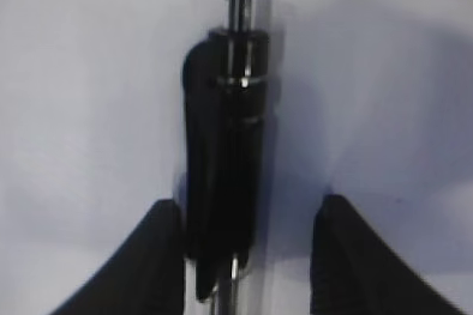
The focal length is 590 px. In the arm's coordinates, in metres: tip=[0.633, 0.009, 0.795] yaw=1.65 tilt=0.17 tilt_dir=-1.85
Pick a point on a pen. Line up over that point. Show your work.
Pen: at (226, 67)
Where the gripper would land: (244, 215)
Offset right in the image ≈ -0.002 m
Offset up in the image ≈ 0.034 m
Image right, in the arm's axes = (cos(yaw), sin(yaw)) = (cos(1.65), sin(1.65)) = (-0.079, 0.997)
Image up, in the arm's axes = (-sin(yaw), cos(yaw)) = (-0.997, -0.079)
Move = offset right × image right + offset up × image up = -0.002 × (-0.079, 0.997) + 0.034 × (-0.997, -0.079) = (-0.034, -0.005) m
Goal = tip + move = (0.633, 0.009) + (-0.034, -0.005) = (0.599, 0.004) m
Distance to move = √((-0.034)² + (-0.005)²) = 0.034 m
Lined up before moving (within 0.02 m)? 0.034 ≥ 0.02, so no
